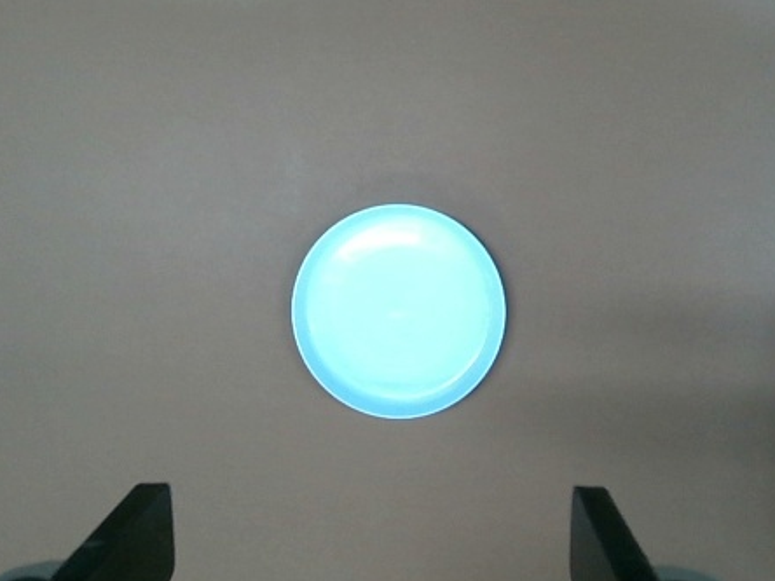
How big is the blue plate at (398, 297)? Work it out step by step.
True span ≈ 18.6 cm
Edges: (292, 311), (505, 311)
Span in pixels = 505 − 292 = 213 px
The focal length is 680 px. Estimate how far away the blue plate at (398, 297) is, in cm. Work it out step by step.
Distance from the camera = focal length × true span / span in pixels = 680 × 18.6 / 213 = 59.4 cm
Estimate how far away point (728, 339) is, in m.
0.575
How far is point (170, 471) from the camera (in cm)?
62.5
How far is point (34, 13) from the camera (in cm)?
63.1
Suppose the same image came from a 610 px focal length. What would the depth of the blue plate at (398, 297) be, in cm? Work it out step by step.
Distance from the camera = focal length × true span / span in pixels = 610 × 18.6 / 213 = 53.3 cm
